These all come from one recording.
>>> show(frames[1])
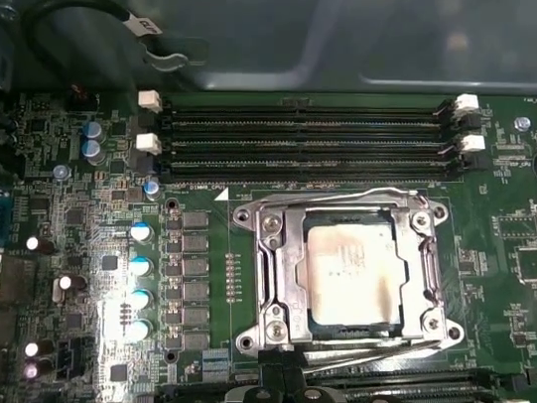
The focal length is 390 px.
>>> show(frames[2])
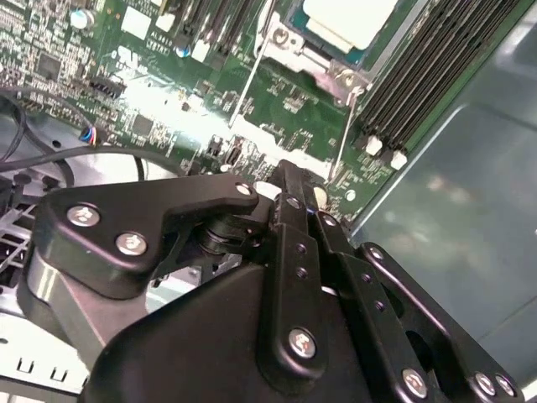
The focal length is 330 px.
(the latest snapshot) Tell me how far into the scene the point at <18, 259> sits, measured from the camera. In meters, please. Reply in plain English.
0.191 m, roughly.
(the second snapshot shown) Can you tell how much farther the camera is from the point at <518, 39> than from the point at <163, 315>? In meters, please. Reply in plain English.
Roughly 0.126 m.
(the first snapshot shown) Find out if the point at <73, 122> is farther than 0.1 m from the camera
Yes
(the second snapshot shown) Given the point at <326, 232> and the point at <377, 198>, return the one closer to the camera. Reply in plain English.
The point at <326, 232>, I think.
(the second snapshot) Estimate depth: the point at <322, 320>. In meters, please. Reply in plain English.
Looks like 0.070 m.
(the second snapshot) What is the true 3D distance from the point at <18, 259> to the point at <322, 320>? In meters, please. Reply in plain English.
The distance is about 0.197 m.
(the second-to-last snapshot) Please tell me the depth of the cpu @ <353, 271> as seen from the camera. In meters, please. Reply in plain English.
The camera is 0.174 m from the cpu @ <353, 271>.
